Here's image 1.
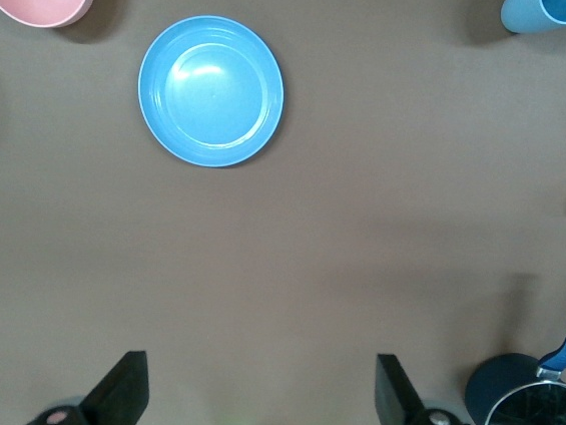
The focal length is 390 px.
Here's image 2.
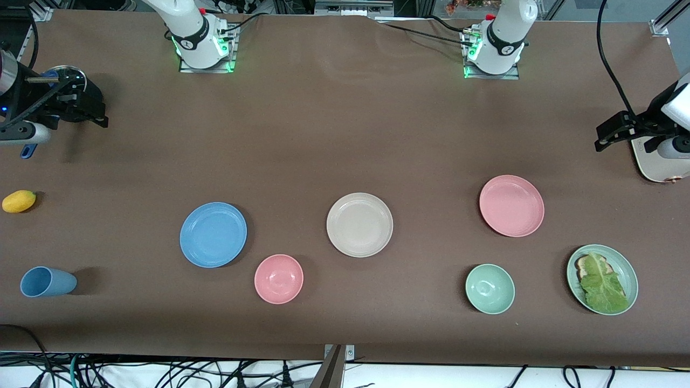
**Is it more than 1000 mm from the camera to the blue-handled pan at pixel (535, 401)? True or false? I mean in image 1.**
False.

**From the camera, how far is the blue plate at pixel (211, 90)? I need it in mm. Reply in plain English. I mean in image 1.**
Roughly 553 mm from the viewpoint.

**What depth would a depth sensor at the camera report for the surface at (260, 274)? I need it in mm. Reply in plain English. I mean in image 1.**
The surface at (260, 274) sits about 615 mm away.

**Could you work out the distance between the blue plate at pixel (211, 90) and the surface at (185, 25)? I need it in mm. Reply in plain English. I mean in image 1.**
Roughly 88 mm in a straight line.

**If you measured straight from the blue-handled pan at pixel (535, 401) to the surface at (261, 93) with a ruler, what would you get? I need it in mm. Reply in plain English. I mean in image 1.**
Close to 630 mm.

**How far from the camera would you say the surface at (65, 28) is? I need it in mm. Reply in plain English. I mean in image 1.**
Looks like 541 mm.

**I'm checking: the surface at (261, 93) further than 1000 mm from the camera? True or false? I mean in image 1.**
False.

